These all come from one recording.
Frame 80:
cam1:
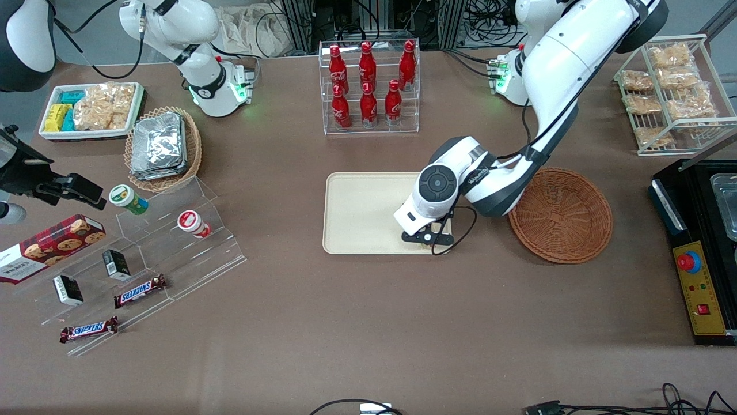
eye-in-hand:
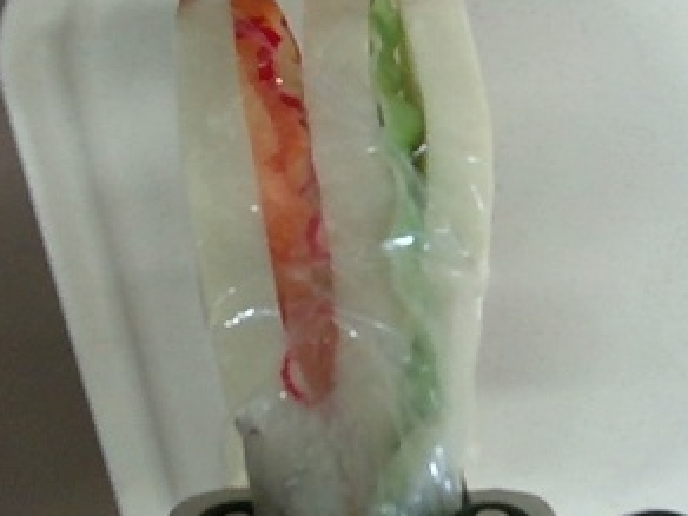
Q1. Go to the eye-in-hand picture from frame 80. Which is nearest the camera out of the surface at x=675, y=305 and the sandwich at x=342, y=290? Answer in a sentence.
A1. Comparing the surface at x=675, y=305 and the sandwich at x=342, y=290, the smaller distance from the camera belongs to the sandwich at x=342, y=290.

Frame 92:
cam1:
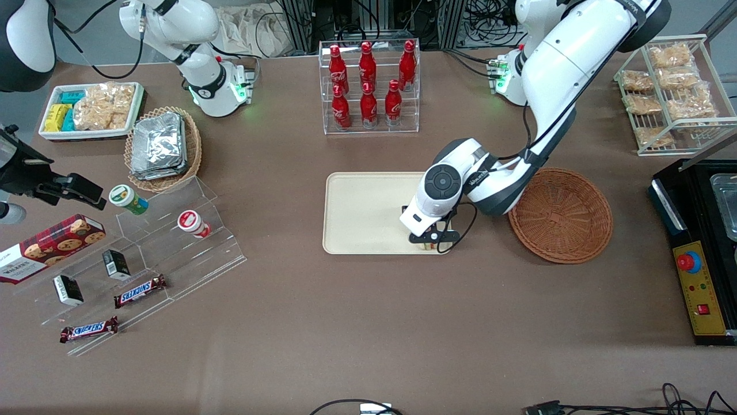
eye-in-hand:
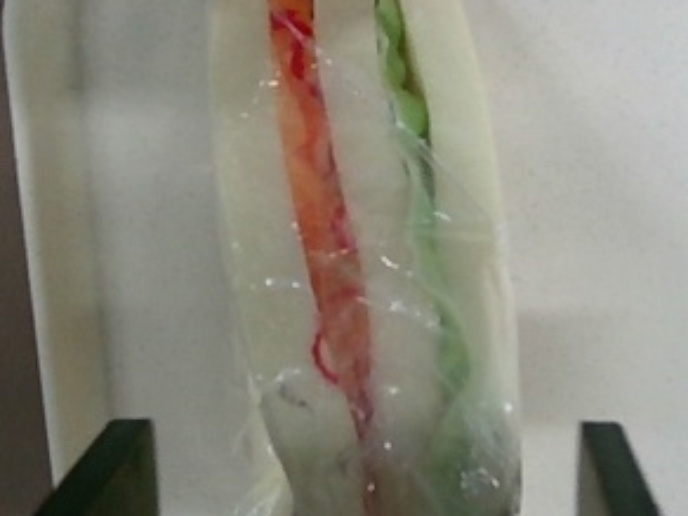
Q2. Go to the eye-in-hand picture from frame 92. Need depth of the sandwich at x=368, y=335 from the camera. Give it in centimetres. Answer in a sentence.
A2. By my estimate, the sandwich at x=368, y=335 is 13.5 centimeters from the camera.

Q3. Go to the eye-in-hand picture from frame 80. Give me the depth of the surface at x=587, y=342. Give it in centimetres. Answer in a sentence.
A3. The surface at x=587, y=342 appears at a camera distance of 24.0 centimeters.

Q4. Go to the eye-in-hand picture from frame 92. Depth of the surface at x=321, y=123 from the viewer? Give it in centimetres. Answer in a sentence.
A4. The range from the camera to the surface at x=321, y=123 is 14.2 centimeters.

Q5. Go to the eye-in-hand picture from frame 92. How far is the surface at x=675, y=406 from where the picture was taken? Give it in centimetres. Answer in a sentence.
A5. The surface at x=675, y=406 has a depth from the camera of 21.9 centimeters.

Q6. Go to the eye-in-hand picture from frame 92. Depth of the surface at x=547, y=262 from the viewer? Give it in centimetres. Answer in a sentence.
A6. By my estimate, the surface at x=547, y=262 is 20.7 centimeters from the camera.

